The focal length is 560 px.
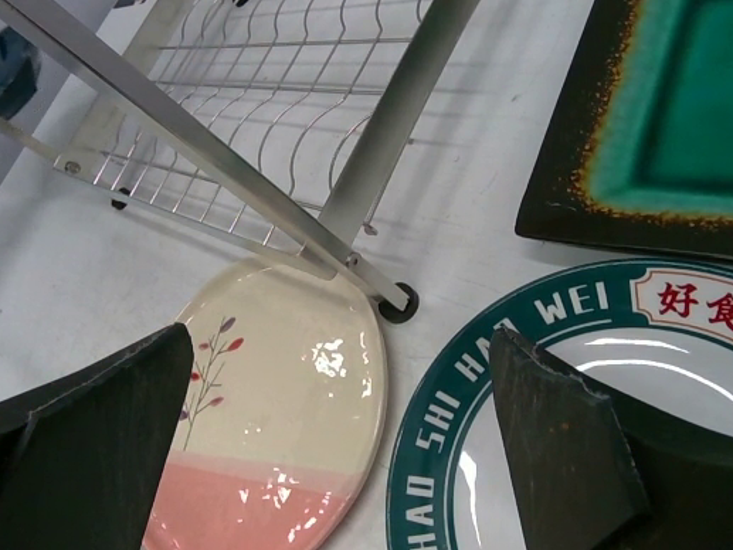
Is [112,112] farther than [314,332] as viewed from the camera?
Yes

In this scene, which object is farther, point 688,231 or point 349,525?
point 349,525

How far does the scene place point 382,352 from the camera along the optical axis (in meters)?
0.307

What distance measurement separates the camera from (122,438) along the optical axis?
0.107 m

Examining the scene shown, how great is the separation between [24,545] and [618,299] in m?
0.232

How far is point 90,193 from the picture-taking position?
627mm

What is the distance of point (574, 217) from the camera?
0.267m

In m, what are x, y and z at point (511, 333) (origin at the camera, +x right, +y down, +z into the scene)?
(0.036, 0.015, 0.138)

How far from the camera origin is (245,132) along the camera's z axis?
493 millimetres

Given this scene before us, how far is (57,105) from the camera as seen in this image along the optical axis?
0.821 m

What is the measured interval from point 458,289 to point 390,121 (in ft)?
0.325

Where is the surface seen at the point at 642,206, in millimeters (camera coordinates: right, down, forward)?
(127, -32, 254)

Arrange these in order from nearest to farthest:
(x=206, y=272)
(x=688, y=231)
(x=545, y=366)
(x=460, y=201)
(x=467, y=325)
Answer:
(x=545, y=366), (x=688, y=231), (x=467, y=325), (x=460, y=201), (x=206, y=272)

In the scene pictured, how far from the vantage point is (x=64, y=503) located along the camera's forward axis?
8.7 centimetres

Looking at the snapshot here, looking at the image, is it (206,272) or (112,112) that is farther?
(112,112)

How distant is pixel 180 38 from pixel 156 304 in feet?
1.217

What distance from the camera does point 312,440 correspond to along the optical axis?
0.314 metres

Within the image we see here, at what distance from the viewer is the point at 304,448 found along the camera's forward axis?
315mm

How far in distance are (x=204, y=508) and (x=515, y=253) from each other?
0.238 metres

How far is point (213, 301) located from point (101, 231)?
0.776ft

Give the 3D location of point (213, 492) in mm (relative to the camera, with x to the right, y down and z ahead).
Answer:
(-94, 133, 337)

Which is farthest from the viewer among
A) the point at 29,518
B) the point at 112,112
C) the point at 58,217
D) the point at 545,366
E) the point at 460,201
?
the point at 58,217

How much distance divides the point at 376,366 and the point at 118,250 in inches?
13.59
